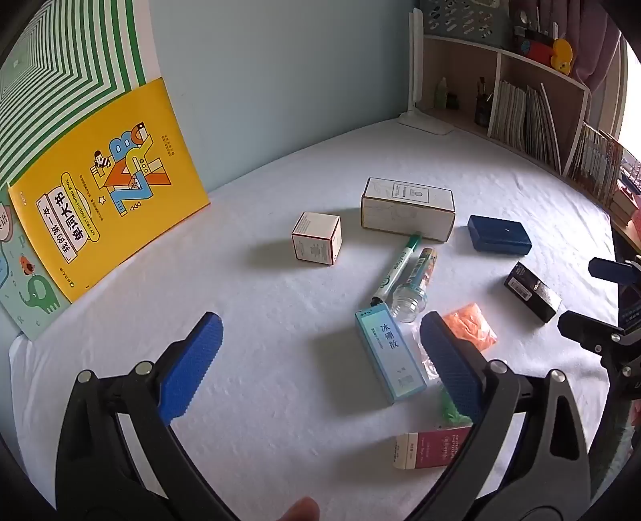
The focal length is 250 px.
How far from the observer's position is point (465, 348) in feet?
0.24

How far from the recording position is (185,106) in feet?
0.99

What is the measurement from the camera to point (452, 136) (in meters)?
0.52

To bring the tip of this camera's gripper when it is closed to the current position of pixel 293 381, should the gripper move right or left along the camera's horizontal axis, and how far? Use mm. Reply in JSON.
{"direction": "left", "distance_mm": 24}

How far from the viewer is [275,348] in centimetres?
21.1

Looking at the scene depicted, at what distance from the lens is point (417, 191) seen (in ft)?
0.91

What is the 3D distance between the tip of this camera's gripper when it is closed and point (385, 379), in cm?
8.1

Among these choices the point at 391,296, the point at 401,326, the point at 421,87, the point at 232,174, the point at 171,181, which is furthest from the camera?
the point at 421,87

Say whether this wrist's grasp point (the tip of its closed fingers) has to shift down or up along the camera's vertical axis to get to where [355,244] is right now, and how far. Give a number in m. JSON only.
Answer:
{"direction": "up", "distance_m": 0.042}

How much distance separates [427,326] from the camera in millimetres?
101

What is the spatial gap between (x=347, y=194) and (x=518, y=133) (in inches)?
22.53

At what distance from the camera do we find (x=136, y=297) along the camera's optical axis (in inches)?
10.12

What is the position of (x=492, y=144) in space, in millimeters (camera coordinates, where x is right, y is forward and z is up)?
(456, 500, 284)

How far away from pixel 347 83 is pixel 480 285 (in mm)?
503

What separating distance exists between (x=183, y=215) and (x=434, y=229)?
37.4cm

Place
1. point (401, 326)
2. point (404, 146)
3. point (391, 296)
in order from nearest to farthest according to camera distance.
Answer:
point (401, 326)
point (391, 296)
point (404, 146)

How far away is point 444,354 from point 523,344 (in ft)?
0.63

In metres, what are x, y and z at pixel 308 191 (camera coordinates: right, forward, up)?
(-0.022, 0.380, 0.092)

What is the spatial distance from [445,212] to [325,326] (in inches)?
7.06

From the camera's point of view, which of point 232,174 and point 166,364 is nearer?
point 166,364

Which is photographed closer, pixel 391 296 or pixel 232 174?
pixel 391 296

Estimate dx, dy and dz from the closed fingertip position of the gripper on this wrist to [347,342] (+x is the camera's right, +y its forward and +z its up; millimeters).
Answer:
(23, 80, -48)

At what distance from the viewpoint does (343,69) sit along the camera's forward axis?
448mm

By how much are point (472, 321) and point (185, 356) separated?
8.64 inches

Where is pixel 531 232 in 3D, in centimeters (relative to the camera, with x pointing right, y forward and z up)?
(32.1, 27.8, 2.7)

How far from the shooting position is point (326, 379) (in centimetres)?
18.8

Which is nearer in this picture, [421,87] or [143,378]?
[143,378]
